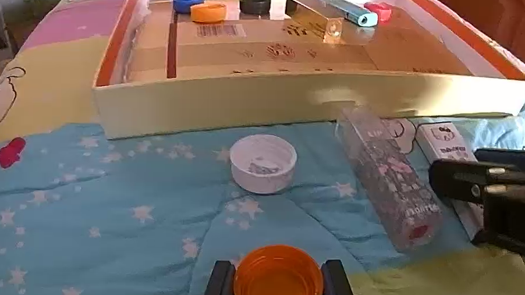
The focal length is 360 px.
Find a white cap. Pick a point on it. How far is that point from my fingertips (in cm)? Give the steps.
Where the fingertips would meet: at (279, 272), depth ≈ 13.1 cm
White cap: at (263, 162), depth ≈ 16.4 cm
Ahead = object depth - fingertip depth = 16.4 - 13.1 = 3.3 cm
Right of the fingertips ≈ -0.7 cm
Down from the fingertips ≈ -4.2 cm
Distance = √(ahead² + right² + down²) = √(3.3² + (-0.7)² + (-4.2)²) = 5.4 cm
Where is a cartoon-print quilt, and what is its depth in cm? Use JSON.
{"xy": [63, 226], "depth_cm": 13.7}
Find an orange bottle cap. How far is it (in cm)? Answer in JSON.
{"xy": [278, 294], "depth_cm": 11.7}
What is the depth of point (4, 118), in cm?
18.1
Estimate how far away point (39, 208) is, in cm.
14.1
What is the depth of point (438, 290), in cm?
13.6
